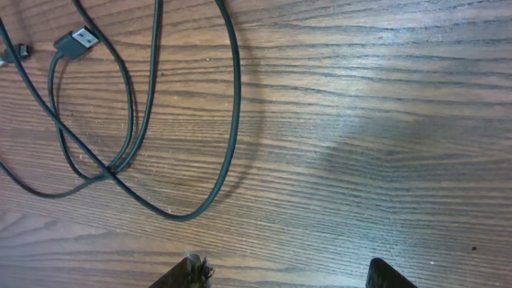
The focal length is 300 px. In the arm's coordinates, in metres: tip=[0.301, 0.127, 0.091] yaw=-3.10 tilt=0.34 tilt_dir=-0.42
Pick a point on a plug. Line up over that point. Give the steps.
Plug: pixel (74, 44)
Where the gripper would land: (340, 178)
Gap right in the picture ≈ -0.199 m
Gap up in the picture ≈ 0.083 m
Picture right, in the arm's axes = (cos(yaw), sin(yaw)) = (cos(-3.10), sin(-3.10)) = (-0.999, -0.042)
Picture up, in the arm's axes = (-sin(yaw), cos(yaw)) = (0.042, -0.999)
Move = gap right * picture right + gap up * picture up = -0.199 * (-0.999, -0.042) + 0.083 * (0.042, -0.999) = (0.202, -0.075) m
Target = tip + move = (0.301, 0.127) + (0.202, -0.075) = (0.503, 0.052) m
Distance to move = sqrt(0.202^2 + (-0.075)^2) = 0.215 m
Lined up before moving (within 0.02 m)? 0.215 >= 0.02, so no
